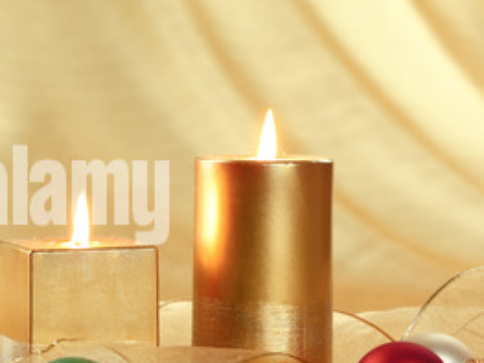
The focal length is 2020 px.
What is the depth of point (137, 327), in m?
1.049
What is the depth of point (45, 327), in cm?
103.0
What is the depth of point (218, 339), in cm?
105.3
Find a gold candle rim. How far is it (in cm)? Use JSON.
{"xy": [264, 161], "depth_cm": 104.0}
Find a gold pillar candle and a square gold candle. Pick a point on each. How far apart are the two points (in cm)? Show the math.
Gold pillar candle: pixel (264, 253), depth: about 104.2 cm
Square gold candle: pixel (74, 292), depth: about 103.5 cm
Difference in the image plane: about 10.0 cm
Depth difference = 104.2 - 103.5 = 0.7 cm
Straight-line distance = sqrt(difference in the image plane^2 + depth difference^2) = sqrt(10.0^2 + 0.7^2) = 10.0 cm
